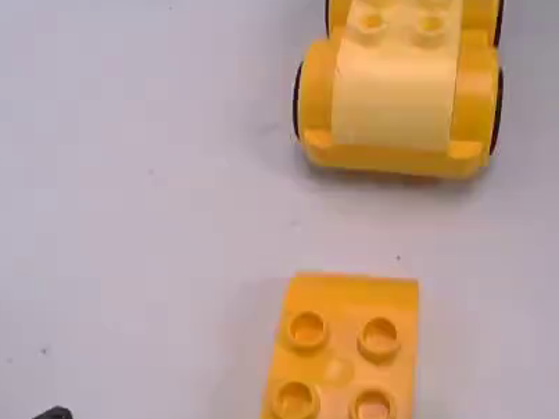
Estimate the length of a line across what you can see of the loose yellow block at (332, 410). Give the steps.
Physical size: about 3.2 cm
Edges: (260, 404), (412, 417)
Size in the image = sqrt((412 - 260)^2 + (417 - 404)^2) = 153 px
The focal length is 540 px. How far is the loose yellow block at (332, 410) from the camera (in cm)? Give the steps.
Distance from the camera = focal length * physical size / size in the image = 540 * 3.2 / 153 = 11.3 cm
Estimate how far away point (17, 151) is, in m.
0.191
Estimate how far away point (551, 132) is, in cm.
17.5
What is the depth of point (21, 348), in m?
0.150
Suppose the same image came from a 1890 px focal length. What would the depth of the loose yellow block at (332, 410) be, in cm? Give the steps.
Distance from the camera = focal length * physical size / size in the image = 1890 * 3.2 / 153 = 39.5 cm
